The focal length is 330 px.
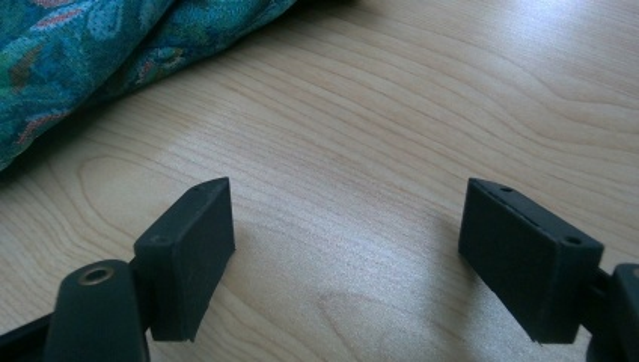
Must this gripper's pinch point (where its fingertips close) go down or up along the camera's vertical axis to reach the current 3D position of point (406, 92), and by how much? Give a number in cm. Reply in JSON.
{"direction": "up", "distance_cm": 4.3}

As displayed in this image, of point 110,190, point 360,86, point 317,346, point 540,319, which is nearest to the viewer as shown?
point 540,319

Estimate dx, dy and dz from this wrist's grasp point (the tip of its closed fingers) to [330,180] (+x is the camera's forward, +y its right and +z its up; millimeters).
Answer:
(4, -5, 7)

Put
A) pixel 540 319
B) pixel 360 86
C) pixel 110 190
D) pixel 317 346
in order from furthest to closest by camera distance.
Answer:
pixel 360 86 → pixel 110 190 → pixel 317 346 → pixel 540 319

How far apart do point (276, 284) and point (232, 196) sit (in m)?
0.03

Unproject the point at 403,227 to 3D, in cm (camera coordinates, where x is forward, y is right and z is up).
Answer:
(10.8, 2.8, -1.5)

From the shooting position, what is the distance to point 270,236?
0.349ft

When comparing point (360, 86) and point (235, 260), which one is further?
point (360, 86)

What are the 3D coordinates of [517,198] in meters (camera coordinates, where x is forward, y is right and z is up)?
(0.078, 0.047, -0.004)

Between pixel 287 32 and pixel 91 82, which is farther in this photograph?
pixel 287 32

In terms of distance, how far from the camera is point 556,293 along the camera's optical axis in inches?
2.48

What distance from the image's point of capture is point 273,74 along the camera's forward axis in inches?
5.58

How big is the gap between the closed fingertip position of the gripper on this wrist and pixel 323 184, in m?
0.009

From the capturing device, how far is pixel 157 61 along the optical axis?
0.13m

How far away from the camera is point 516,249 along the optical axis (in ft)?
0.23

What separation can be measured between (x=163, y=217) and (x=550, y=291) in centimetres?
7.9

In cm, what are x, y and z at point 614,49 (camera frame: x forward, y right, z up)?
(15.0, 13.6, 6.0)

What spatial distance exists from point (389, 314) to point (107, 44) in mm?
124

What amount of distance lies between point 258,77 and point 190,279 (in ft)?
0.33

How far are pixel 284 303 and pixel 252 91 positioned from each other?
86 mm

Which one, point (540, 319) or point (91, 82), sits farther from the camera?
point (91, 82)

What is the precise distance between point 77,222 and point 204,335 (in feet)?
0.19

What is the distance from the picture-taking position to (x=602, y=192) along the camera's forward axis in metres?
0.11

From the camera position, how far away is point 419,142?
125 millimetres

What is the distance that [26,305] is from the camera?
96 mm

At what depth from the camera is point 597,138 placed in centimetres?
12.6

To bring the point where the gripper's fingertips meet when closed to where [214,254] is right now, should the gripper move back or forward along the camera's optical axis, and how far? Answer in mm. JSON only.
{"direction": "back", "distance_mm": 34}
